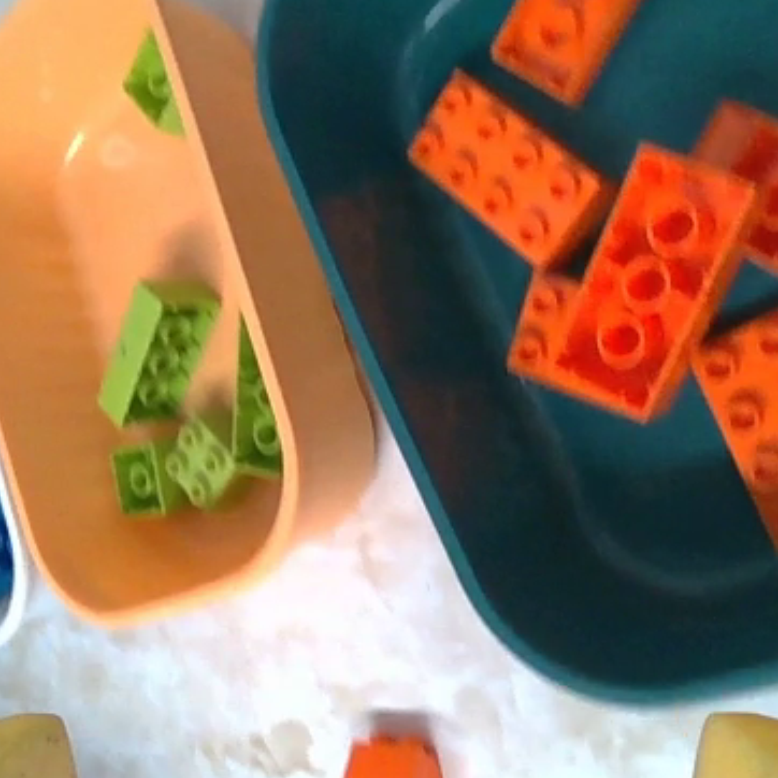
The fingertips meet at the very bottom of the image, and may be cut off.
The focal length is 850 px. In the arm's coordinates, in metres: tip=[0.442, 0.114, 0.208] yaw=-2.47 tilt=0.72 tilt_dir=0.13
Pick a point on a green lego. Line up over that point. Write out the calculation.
Green lego: pixel (166, 329)
Where the gripper would land: (764, 506)
Error right in the image: about -0.230 m
Error up in the image: about 0.053 m
Image right, in the arm's axes = (cos(yaw), sin(yaw)) = (cos(-2.47), sin(-2.47)) = (-0.783, -0.622)
Image up, in the arm's axes = (-sin(yaw), cos(yaw)) = (0.622, -0.783)
Move = error right * image right + error up * image up = -0.230 * (-0.783, -0.622) + 0.053 * (0.622, -0.783) = (0.213, 0.102) m
Goal = tip + move = (0.442, 0.114) + (0.213, 0.102) = (0.655, 0.216) m
Length of the move = sqrt(0.213^2 + 0.102^2) = 0.236 m
Lined up before the move (within 0.02 m)? 0.236 >= 0.02, so no
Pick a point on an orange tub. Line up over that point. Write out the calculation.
Orange tub: pixel (69, 200)
Where the gripper would land: (764, 506)
Error right in the image: about -0.319 m
Error up in the image: about 0.118 m
Image right, in the arm's axes = (cos(yaw), sin(yaw)) = (cos(-2.47), sin(-2.47)) = (-0.783, -0.622)
Image up, in the arm's axes = (-sin(yaw), cos(yaw)) = (0.622, -0.783)
Move = error right * image right + error up * image up = -0.319 * (-0.783, -0.622) + 0.118 * (0.622, -0.783) = (0.323, 0.106) m
Goal = tip + move = (0.442, 0.114) + (0.323, 0.106) = (0.765, 0.220) m
Length of the move = sqrt(0.323^2 + 0.106^2) = 0.340 m
Lined up before the move (within 0.02 m)? 0.340 >= 0.02, so no
